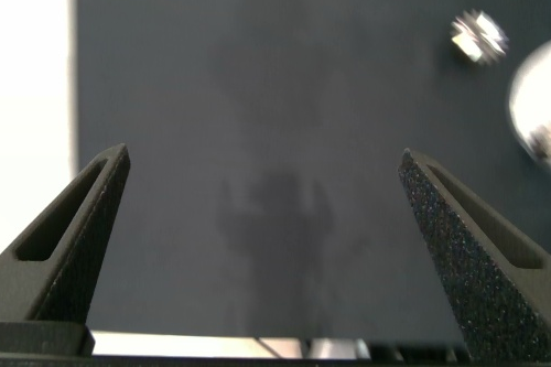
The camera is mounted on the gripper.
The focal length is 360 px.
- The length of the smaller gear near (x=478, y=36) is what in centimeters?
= 6.1
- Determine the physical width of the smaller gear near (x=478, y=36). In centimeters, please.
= 4.3
